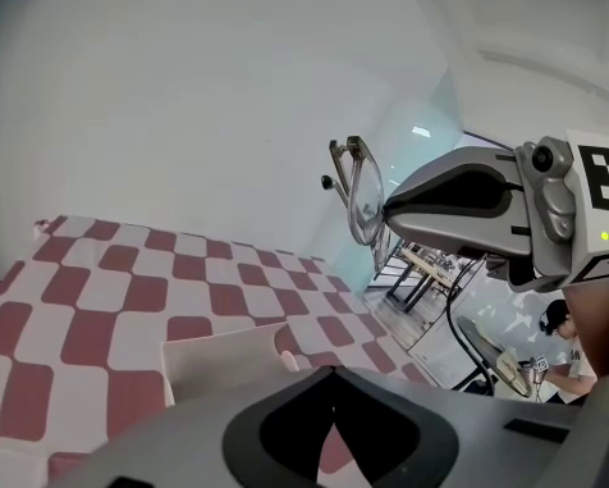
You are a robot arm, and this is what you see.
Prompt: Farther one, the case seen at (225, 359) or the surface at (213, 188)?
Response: The surface at (213, 188)

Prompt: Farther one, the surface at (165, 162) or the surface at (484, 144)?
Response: The surface at (484, 144)

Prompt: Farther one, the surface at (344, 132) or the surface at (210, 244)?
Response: The surface at (344, 132)

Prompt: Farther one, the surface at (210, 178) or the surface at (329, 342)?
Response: The surface at (210, 178)

